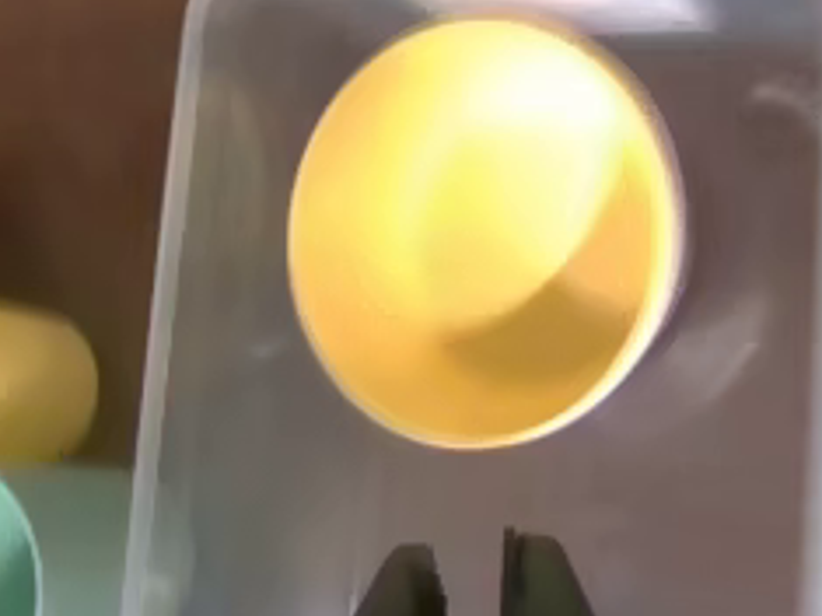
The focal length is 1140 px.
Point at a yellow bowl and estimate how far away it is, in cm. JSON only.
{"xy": [491, 187], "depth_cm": 36.1}
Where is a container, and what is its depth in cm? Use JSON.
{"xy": [690, 488], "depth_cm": 33.9}
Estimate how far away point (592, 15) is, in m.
0.30
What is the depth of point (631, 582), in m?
0.34
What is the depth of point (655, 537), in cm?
34.2
